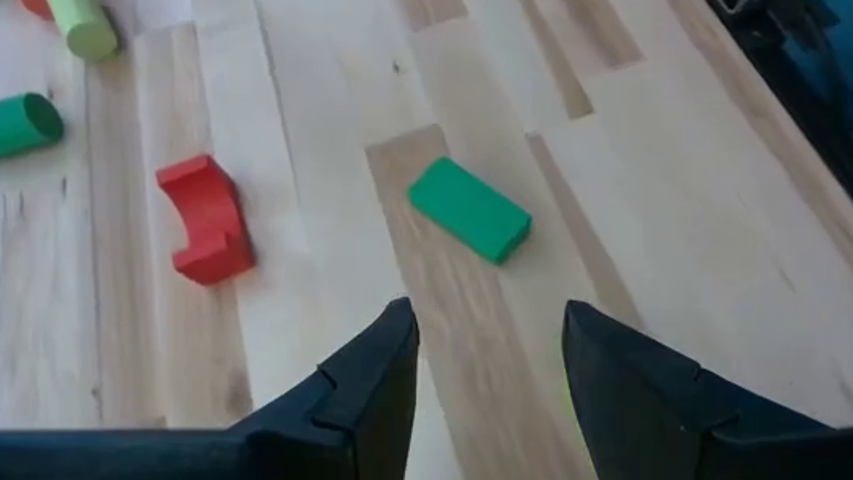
> Does a 2 cm opening suffice to grasp the green rectangular block near (x=470, y=210) across its width?
Nope.
> How long does the green rectangular block near (x=470, y=210) measure from end to end? Round it.
~6 cm.
> Depth to the green rectangular block near (x=470, y=210), please. Round it.
~26 cm.
